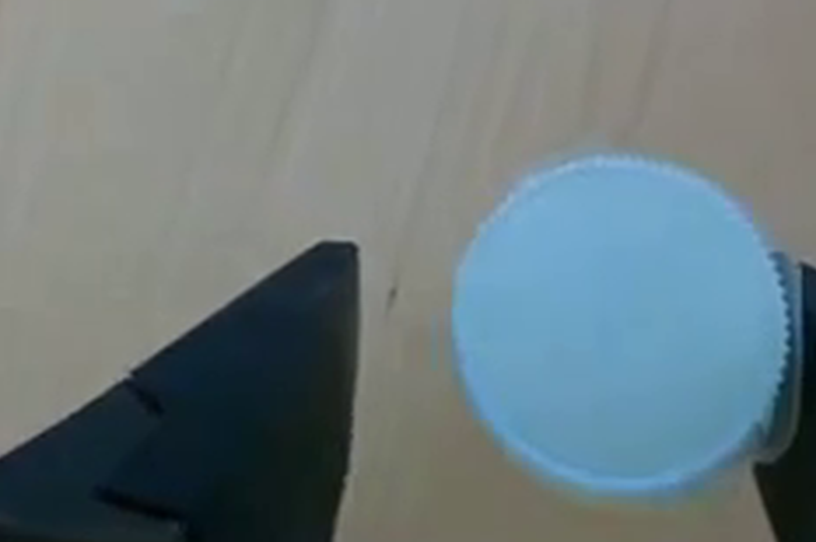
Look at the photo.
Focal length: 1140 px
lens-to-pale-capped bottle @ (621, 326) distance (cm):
8.5
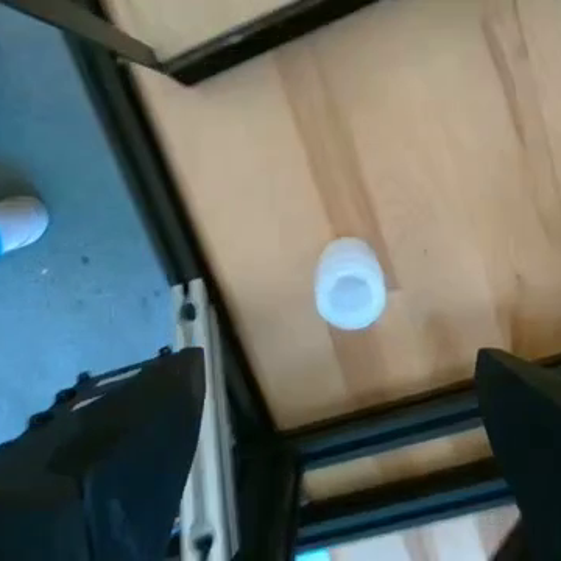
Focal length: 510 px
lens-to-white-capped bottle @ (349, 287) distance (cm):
22.0
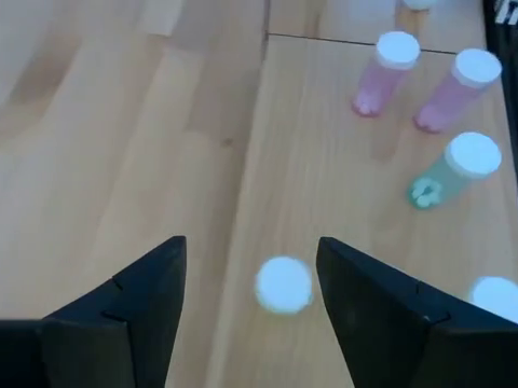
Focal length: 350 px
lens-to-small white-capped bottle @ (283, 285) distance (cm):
16.8
